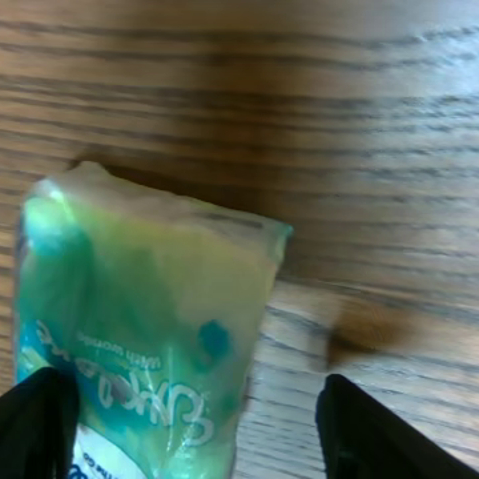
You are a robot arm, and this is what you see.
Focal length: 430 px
The horizontal and vertical correction to target the teal packet at (147,265) is 0.01 m to the left and 0.03 m up.
